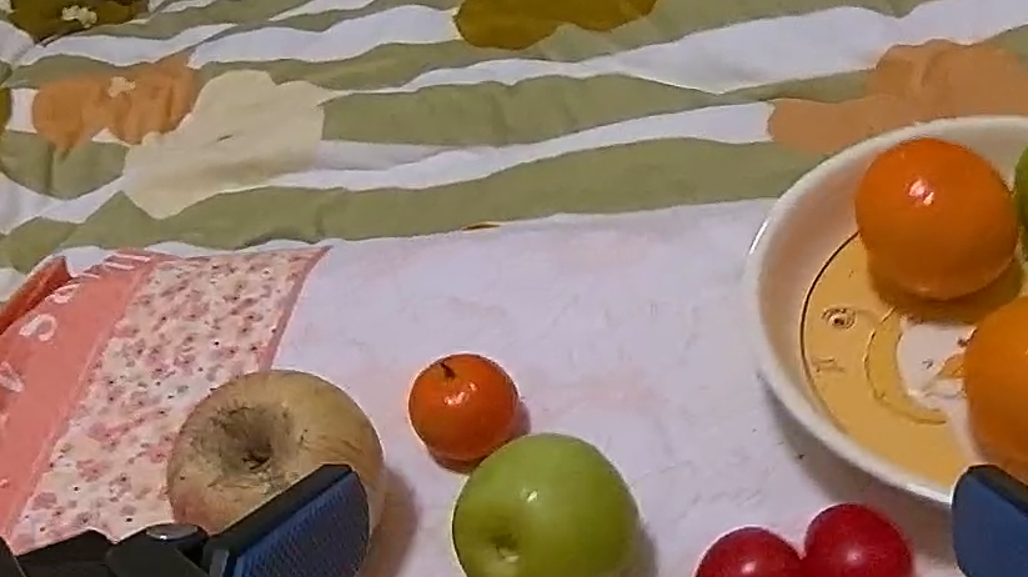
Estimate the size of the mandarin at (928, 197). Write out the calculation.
True size ≈ 6.0 cm
Endpoints: (907, 142), (966, 296)
Size in pixels = √((966 − 907)² + (296 − 142)²) = 165 px
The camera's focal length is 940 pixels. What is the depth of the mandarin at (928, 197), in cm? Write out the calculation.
Distance = focal length × true size ÷ size in pixels = 940 × 6.0 ÷ 165 = 34.2 cm
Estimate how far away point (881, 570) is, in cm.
24.5
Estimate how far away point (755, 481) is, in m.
0.299
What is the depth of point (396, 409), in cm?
34.9
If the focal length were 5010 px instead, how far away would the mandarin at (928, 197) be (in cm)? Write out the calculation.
Distance = focal length × true size ÷ size in pixels = 5010 × 6.0 ÷ 165 = 182.2 cm
